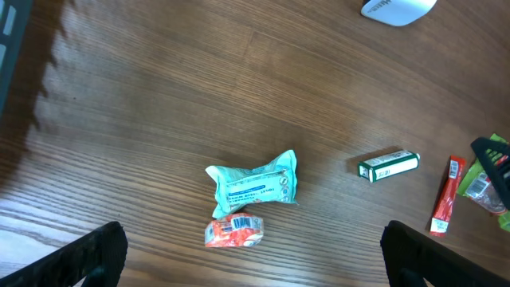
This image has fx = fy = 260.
In pixel coordinates with the origin at the top-left and y increasing downward, which has the smaller y value: the orange packet at (233, 231) or the teal packet at (264, 183)?
[A] the teal packet
[B] the orange packet

A

In standard image coordinates, where y grows downward, which of the teal packet at (264, 183) or the orange packet at (233, 231) has the larger y value?
[A] the orange packet
[B] the teal packet

A

